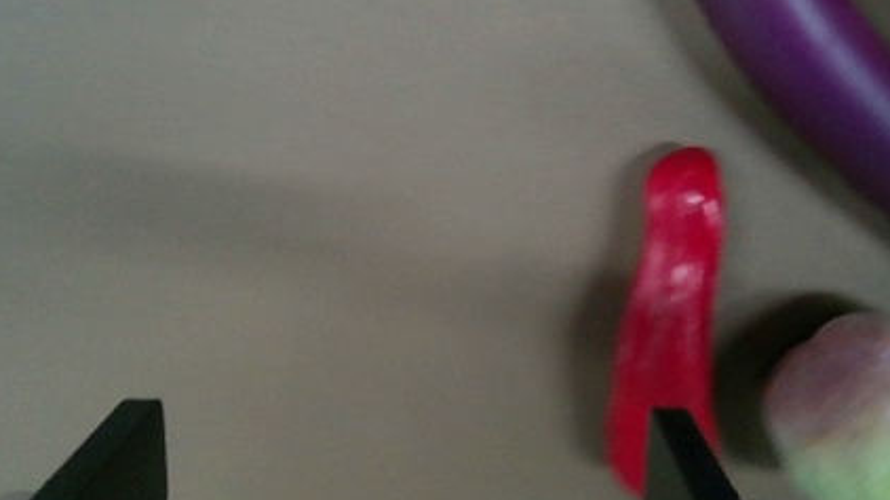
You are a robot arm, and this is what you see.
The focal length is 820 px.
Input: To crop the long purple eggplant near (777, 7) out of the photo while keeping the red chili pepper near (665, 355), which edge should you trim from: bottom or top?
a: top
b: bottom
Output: a
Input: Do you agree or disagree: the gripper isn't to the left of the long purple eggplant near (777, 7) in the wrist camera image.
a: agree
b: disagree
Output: b
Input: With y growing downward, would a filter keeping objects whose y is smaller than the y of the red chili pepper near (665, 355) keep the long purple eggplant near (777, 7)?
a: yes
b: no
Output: a
